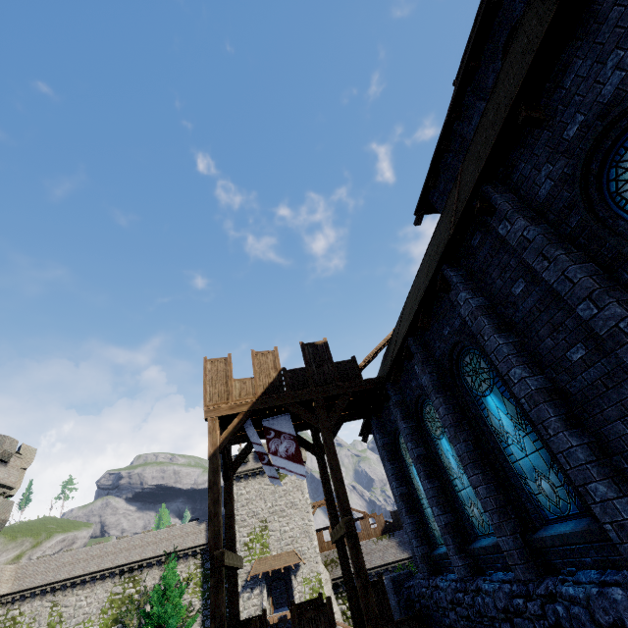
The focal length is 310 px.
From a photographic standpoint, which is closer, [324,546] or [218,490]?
[218,490]

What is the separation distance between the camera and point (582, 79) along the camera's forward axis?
175 inches

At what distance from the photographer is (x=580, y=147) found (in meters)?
4.58

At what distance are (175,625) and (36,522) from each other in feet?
276

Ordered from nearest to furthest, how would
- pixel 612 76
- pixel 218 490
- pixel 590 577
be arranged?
pixel 612 76, pixel 590 577, pixel 218 490

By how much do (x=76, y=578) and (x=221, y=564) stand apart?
43527mm

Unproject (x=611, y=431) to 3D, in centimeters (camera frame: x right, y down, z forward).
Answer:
(444, 175, 468)

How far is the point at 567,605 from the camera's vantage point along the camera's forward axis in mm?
5262

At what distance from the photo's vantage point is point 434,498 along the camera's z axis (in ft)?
31.6

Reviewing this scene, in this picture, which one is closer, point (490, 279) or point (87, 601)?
point (490, 279)

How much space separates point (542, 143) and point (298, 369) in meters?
9.87

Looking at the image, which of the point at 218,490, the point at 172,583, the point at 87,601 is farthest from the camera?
the point at 87,601

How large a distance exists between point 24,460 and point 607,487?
135ft

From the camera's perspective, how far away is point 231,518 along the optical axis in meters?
11.6

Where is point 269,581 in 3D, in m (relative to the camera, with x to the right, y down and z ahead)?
(-4.94, 29.59, 34.75)

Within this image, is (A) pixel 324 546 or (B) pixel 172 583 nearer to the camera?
(B) pixel 172 583

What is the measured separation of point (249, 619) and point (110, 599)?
3875cm

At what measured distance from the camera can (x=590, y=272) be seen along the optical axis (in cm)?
445

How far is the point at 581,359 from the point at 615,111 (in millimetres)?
3472

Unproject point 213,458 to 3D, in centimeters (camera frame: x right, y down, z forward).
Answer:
(-326, 469, 1018)

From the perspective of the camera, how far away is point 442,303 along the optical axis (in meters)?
8.49

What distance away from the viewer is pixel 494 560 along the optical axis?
25.6 ft

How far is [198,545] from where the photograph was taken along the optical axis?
37812 mm
